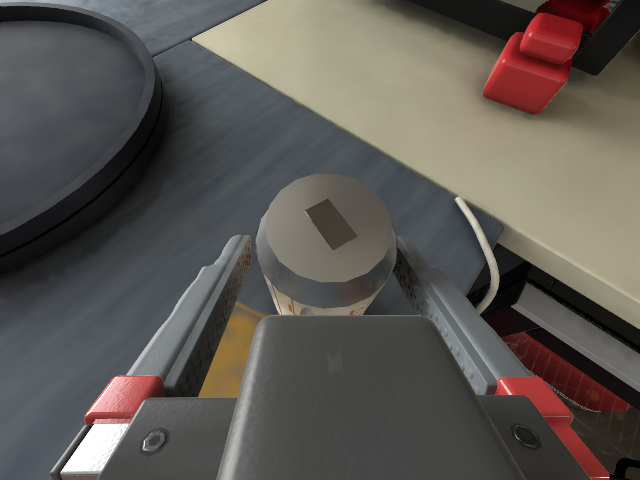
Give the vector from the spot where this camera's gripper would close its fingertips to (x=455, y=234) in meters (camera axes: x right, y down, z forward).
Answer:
(0.121, -0.010, 0.087)

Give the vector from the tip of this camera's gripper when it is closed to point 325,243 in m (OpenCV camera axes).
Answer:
(0.002, -0.004, -0.052)

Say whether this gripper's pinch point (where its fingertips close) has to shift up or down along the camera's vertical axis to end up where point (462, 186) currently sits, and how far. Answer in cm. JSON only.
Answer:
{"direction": "up", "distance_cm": 5.8}

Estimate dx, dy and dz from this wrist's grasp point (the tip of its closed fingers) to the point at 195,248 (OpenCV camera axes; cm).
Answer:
(-10.5, 0.2, 7.0)

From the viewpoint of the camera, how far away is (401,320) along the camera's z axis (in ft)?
0.160

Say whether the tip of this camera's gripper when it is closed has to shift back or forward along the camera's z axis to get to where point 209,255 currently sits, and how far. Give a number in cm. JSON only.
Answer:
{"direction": "forward", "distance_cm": 6.8}

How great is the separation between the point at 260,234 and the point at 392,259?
6.0 centimetres

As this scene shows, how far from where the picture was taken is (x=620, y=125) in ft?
1.095

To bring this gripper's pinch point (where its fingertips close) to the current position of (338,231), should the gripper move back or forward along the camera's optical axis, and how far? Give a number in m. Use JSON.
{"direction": "back", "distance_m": 0.051}

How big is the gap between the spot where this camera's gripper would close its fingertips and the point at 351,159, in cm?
15.5

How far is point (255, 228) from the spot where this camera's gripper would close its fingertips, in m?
0.101

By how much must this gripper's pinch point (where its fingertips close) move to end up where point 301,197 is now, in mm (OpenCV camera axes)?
(-9, -24, -42)

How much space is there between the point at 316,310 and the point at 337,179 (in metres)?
0.060

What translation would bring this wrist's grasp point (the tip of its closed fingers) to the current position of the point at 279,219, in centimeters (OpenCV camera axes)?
(-1.8, -1.4, -4.8)

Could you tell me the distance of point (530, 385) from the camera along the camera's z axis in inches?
2.88

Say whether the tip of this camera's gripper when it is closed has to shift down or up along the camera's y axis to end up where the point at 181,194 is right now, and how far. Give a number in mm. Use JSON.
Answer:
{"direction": "up", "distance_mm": 47}

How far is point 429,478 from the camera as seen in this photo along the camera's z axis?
27 mm

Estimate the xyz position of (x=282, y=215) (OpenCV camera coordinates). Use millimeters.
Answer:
(-16, -10, 122)

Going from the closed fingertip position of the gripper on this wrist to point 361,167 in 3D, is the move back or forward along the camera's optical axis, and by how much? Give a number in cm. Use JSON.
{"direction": "forward", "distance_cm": 11.9}
